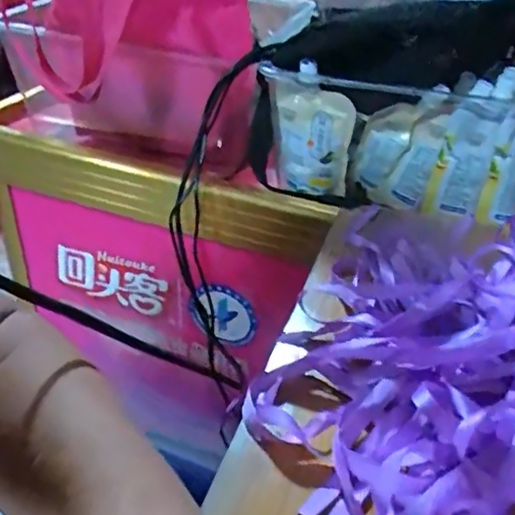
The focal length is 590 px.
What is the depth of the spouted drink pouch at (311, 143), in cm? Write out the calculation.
Endpoints: (311, 84), (311, 195)
Actual size ≈ 11.3 cm
Size in the image = 195 - 84 = 111 px
Depth = focal length * actual size / size in the image = 590 * 11.3 / 111 = 60.1 cm
